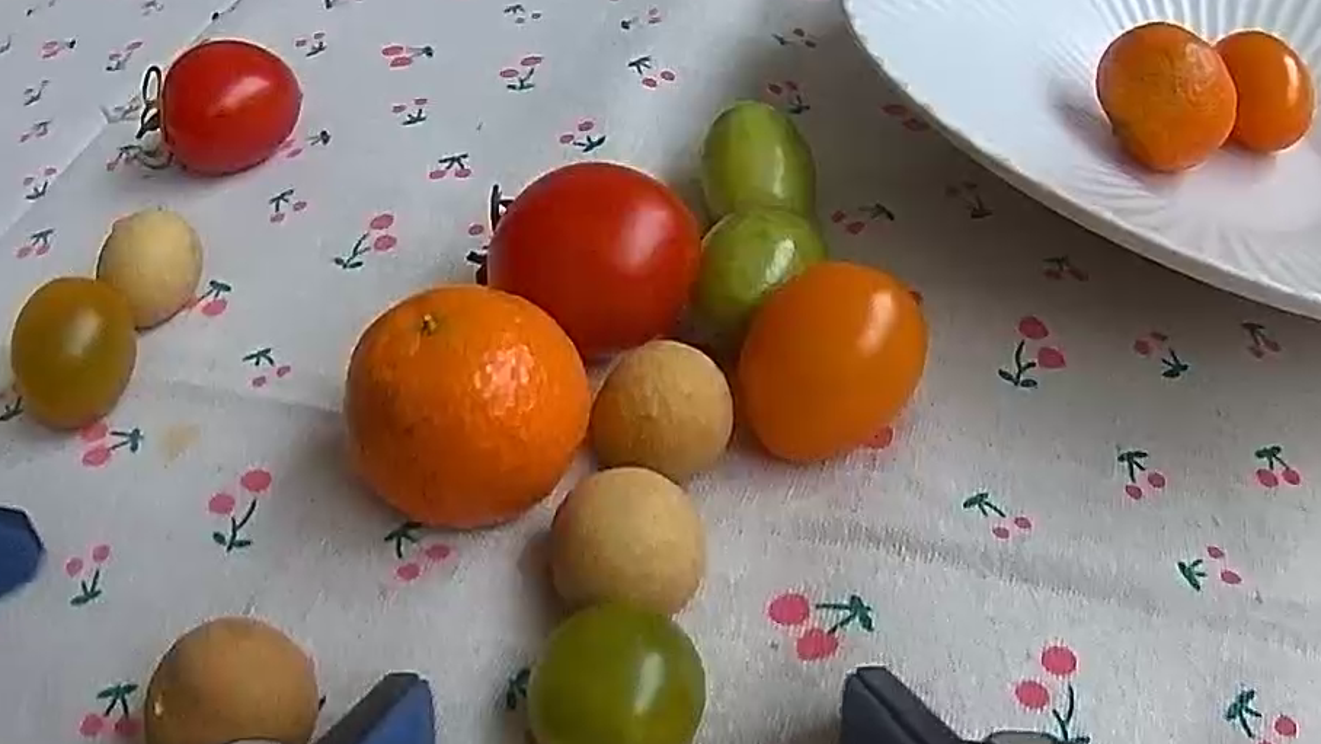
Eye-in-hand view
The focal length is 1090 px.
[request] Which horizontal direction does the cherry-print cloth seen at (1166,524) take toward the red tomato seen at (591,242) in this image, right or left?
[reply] Left.
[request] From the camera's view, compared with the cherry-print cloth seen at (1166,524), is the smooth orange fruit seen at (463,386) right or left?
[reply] Left.
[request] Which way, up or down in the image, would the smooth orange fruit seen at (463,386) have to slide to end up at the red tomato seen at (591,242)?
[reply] Up.
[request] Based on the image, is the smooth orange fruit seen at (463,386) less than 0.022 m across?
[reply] No.
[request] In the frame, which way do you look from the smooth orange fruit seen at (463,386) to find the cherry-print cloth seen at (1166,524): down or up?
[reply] Down.
